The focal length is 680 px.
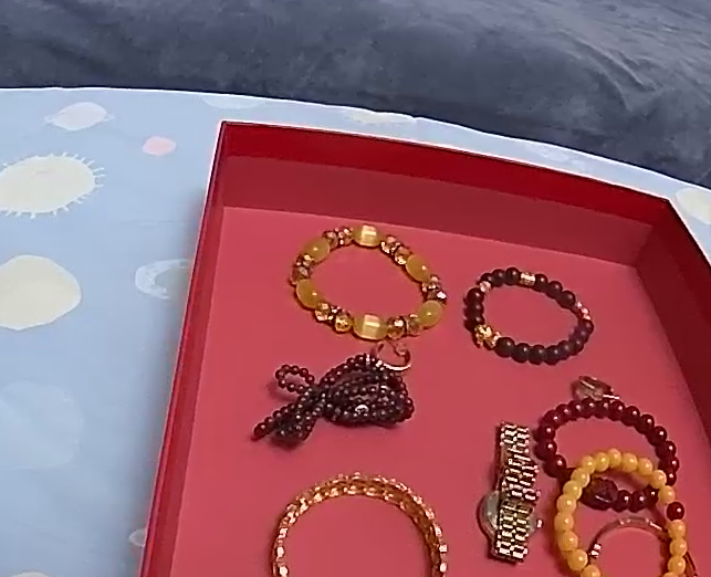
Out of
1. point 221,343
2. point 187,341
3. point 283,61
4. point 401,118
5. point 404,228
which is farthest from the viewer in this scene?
point 283,61

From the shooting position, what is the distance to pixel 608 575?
0.22 metres

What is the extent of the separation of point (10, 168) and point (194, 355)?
205mm

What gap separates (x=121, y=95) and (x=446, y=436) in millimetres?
320

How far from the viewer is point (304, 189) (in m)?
0.34

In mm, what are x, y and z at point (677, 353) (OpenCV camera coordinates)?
(169, 24, 324)

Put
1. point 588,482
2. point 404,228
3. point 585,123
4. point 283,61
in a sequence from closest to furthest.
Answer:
point 588,482 → point 404,228 → point 283,61 → point 585,123

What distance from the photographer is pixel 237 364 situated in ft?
0.86

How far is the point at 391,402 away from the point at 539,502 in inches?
2.69

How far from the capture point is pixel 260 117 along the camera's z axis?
0.43 meters

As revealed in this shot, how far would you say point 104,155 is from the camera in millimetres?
372

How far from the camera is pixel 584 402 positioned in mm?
280

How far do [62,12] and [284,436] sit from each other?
74.6 cm

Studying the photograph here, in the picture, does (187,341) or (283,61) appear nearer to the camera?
(187,341)

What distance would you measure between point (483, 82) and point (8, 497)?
78.7cm

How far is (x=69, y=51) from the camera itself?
774mm

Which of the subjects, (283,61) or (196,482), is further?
(283,61)

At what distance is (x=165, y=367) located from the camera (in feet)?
0.84

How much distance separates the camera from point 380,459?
24.3cm

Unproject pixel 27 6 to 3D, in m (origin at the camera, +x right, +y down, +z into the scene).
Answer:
(-0.389, -0.388, 0.761)

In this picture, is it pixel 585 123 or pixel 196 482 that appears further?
pixel 585 123

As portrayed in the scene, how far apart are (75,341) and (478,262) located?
19.8 cm

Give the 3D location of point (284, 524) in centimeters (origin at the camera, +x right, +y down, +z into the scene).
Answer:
(-2.1, 7.6, 21.1)
